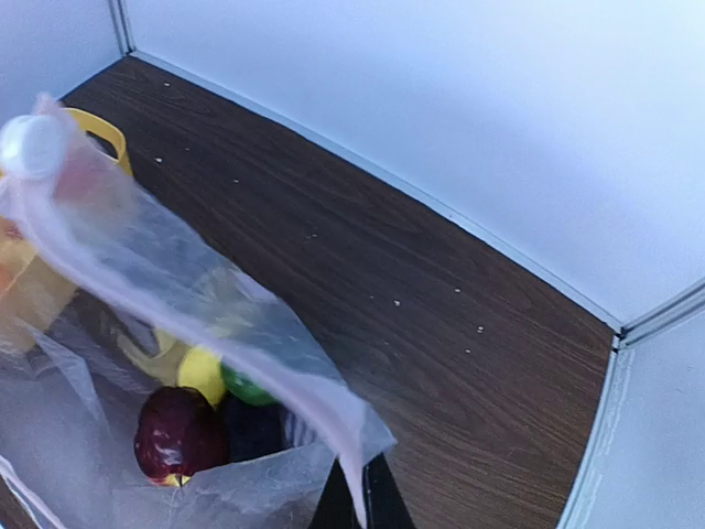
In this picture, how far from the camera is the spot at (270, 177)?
51.7 cm
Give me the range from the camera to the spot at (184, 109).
56.6 cm
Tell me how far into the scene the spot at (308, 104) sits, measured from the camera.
54.6 cm
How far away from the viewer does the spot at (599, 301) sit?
50.4 cm
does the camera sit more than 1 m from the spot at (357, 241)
no
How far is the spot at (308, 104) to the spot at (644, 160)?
47.8 cm
